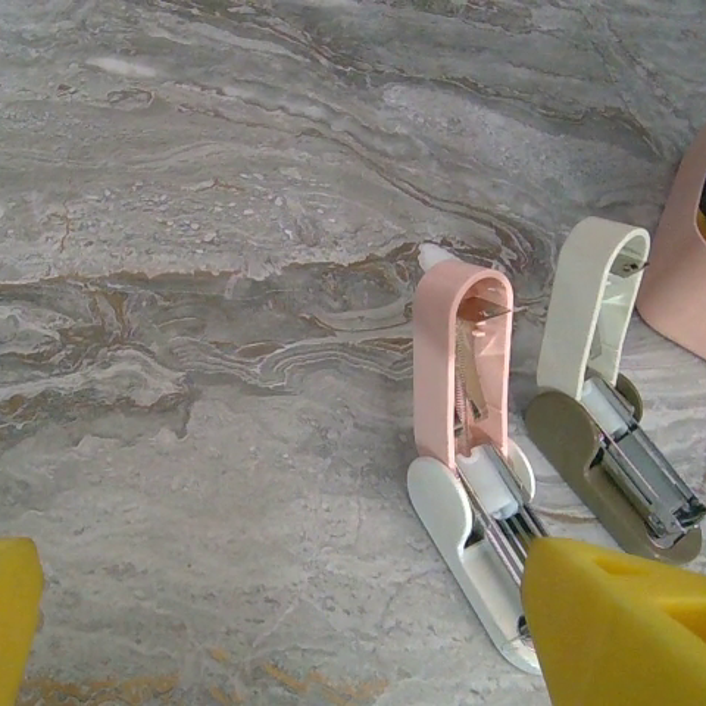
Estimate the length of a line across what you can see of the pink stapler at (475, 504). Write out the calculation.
Actual span ~ 10.7 cm
Edge pixels: (442, 260), (494, 644)
Apparent span = sqrt((494 - 442)**2 + (644 - 260)**2) = 388 px
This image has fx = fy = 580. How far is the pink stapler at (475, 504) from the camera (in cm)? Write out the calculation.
Depth = focal length * actual span / apparent span = 580 * 10.7 / 388 = 16.0 cm
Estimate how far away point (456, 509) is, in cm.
15.9
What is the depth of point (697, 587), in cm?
7.1
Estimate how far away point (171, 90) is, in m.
0.28
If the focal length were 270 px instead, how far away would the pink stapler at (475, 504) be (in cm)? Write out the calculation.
Depth = focal length * actual span / apparent span = 270 * 10.7 / 388 = 7.4 cm
